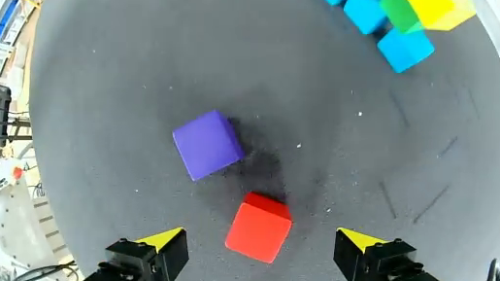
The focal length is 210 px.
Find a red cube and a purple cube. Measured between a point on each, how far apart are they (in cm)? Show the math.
Red cube: pixel (263, 222), depth: about 10.3 cm
Purple cube: pixel (207, 142), depth: about 10.3 cm
Difference in the image plane: about 5.0 cm
Depth difference = 10.3 - 10.3 = 0.0 cm
Total distance = sqrt(difference in the image plane^2 + depth difference^2) = sqrt(5.0^2 + 0.0^2) = 5.0 cm
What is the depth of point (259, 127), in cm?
13.2
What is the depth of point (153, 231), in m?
0.138
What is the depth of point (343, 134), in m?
0.130
